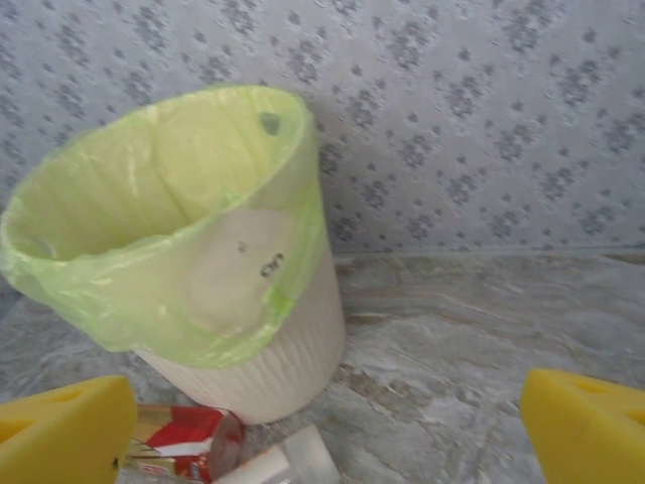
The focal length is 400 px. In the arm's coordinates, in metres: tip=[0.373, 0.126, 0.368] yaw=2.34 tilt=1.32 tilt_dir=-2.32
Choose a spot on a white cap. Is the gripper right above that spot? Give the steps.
White cap: pixel (307, 454)
Spot straight below the gripper: below the picture
Gap right in the picture ≈ -0.085 m
Gap up in the picture ≈ 0.109 m
Picture right, in the arm's axes = (cos(yaw), sin(yaw)) = (cos(2.34), sin(2.34)) = (-0.696, 0.718)
Picture up, in the arm's axes = (-sin(yaw), cos(yaw)) = (-0.718, -0.696)
Move = gap right * picture right + gap up * picture up = -0.085 * (-0.696, 0.718) + 0.109 * (-0.718, -0.696) = (-0.019, -0.137) m
New position = tip + move = (0.373, 0.126) + (-0.019, -0.137) = (0.354, -0.011) m
Distance to move = sqrt((-0.019)^2 + (-0.137)^2) = 0.138 m
Lined up (within 0.02 m)? 0.138 >= 0.02, so no
